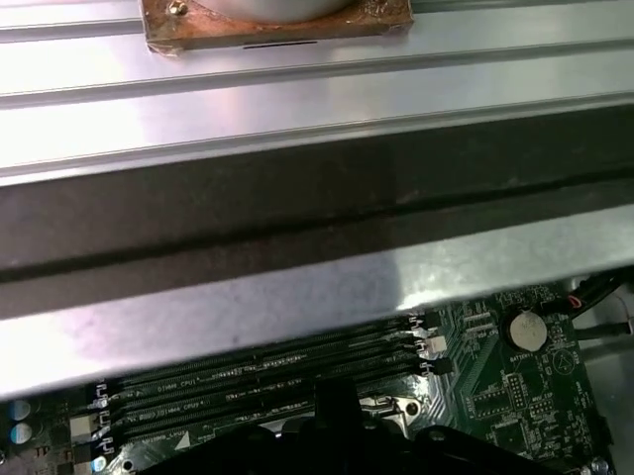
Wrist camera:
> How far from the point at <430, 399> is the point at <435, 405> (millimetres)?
4 mm
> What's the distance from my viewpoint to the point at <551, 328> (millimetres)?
202 mm
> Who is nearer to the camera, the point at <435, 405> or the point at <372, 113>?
The point at <435, 405>
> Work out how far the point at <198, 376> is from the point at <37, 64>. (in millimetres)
188 mm
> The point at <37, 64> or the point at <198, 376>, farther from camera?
The point at <37, 64>
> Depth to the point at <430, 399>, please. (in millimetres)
186 mm
